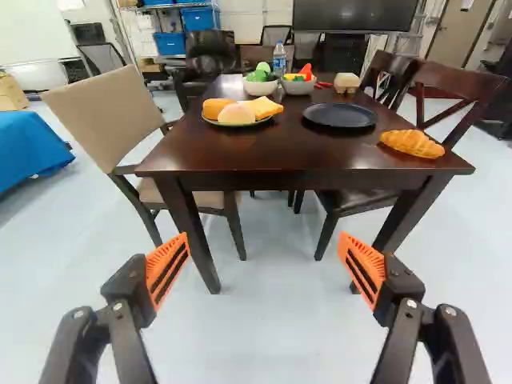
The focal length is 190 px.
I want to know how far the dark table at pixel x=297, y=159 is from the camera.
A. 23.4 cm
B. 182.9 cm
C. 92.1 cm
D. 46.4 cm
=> D.
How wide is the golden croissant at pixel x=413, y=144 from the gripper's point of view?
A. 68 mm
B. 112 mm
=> A.
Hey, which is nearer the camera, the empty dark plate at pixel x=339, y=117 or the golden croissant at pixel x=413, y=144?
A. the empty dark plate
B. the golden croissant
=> B.
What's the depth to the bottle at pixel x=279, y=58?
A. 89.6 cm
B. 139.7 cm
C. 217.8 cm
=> A.
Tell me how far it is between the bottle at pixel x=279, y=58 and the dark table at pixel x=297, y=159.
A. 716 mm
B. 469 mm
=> A.
